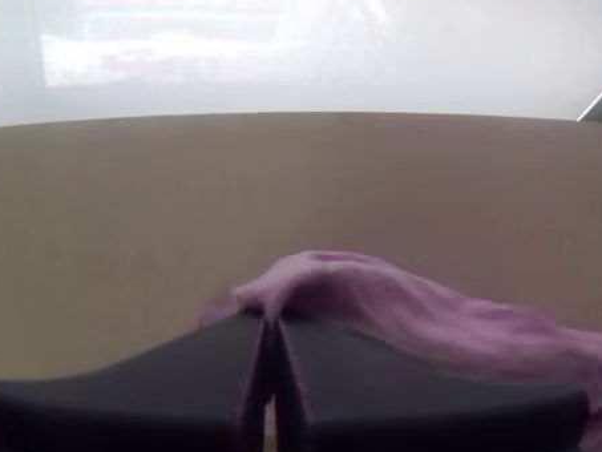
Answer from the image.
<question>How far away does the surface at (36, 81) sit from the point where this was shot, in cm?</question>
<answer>58.7 centimeters</answer>
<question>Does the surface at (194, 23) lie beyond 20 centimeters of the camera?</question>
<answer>yep</answer>
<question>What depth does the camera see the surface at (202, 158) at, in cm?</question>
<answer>41.0 centimeters</answer>
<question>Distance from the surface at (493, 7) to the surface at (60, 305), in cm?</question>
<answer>77.6 centimeters</answer>
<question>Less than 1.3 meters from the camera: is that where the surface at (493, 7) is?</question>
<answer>yep</answer>
